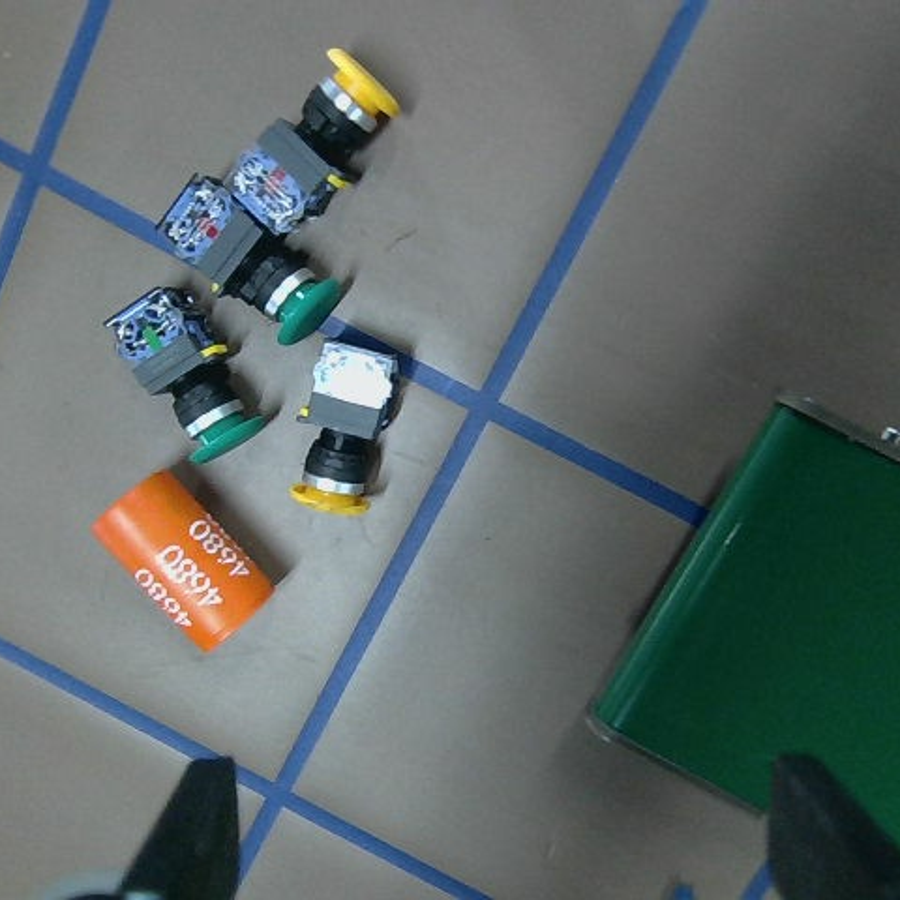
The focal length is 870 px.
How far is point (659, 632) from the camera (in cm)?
35.4
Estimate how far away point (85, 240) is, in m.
0.415
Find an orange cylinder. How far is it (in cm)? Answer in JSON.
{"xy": [179, 554], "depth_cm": 39.6}
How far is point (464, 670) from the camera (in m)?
0.439
